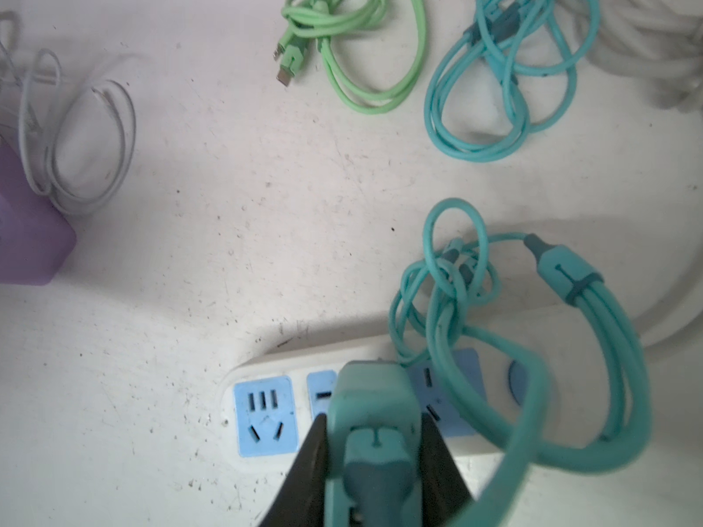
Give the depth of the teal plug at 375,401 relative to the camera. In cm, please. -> Around 7.9 centimetres.
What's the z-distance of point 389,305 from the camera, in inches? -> It's 6.7 inches away.
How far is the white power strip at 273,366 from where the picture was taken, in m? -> Somewhere near 0.156 metres.
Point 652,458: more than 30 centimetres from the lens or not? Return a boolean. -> false
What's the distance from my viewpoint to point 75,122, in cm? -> It's 25.5 centimetres away.
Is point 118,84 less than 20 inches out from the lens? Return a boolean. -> true
